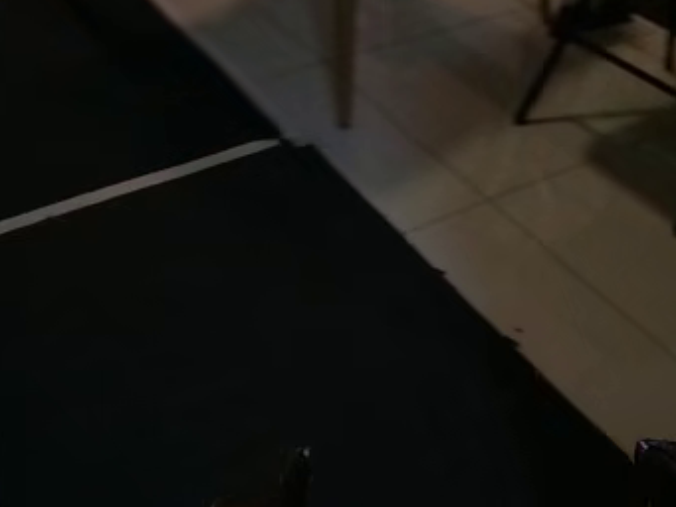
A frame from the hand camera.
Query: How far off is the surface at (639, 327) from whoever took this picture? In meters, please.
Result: 1.131 meters.
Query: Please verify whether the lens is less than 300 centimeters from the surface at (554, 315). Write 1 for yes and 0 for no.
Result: 1
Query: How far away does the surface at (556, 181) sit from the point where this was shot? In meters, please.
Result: 1.410 meters.
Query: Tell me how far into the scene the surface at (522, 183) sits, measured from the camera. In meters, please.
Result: 1.406 meters.
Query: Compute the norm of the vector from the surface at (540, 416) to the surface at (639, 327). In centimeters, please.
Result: 23.9 centimeters.
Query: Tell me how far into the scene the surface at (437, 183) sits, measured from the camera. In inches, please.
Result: 55.4 inches.
